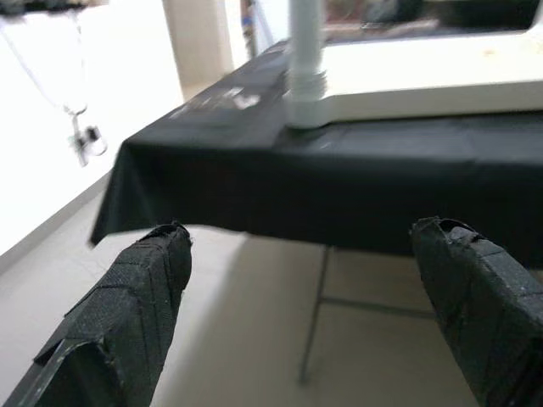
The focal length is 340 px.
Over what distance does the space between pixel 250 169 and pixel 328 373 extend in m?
0.723

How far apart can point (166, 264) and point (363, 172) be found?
9.76 inches

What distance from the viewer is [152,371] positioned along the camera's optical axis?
7.4 cm

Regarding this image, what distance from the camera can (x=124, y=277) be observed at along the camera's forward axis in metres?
0.072

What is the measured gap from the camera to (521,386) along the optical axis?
2.53 inches

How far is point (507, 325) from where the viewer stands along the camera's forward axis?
0.064m

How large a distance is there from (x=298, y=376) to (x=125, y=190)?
700mm

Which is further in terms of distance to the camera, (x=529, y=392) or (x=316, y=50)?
(x=316, y=50)

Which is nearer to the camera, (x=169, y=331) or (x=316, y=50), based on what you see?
(x=169, y=331)

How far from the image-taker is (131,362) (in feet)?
0.217

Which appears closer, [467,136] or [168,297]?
[168,297]

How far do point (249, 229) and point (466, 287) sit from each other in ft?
0.990

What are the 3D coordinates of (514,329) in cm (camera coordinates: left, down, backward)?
(-4.4, 2.3, -6.2)

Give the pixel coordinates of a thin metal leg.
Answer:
[316, 309]

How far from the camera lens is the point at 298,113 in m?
0.366

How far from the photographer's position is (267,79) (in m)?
0.585

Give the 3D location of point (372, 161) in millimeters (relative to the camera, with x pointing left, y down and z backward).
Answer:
(-90, -35, -308)

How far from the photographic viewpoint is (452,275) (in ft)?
0.265
